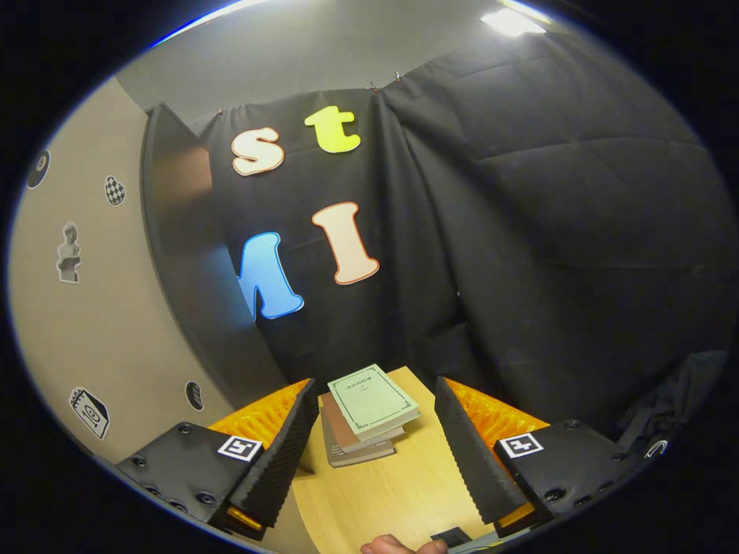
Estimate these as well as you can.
Q: At what distance from the camera does pixel (369,257) appear? I need it in centimetres.
A: approx. 84.8 cm
Q: Check whether pixel (413,186) lies at a greater depth than pixel (382,444). (Y/N)
A: Y
Q: quick q: pixel (201,311) under 10 cm from the cam? (Y/N)
A: N
Q: Pixel (466,455) and pixel (275,190): which one is nearer to the camera?
A: pixel (466,455)
Q: What distance separates pixel (382,444) from pixel (275,190)? I need it in centimetres.
A: approx. 90.0 cm
